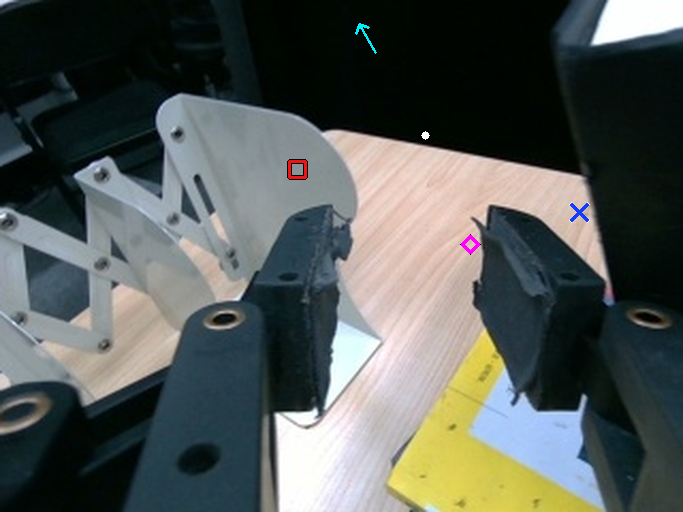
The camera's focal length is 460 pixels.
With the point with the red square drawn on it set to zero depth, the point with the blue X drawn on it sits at 141 millimeters.
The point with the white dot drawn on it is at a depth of 1321 millimeters.
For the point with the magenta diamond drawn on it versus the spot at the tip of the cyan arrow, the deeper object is the spot at the tip of the cyan arrow.
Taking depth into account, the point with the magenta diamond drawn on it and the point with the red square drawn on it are 198 millimeters apart.
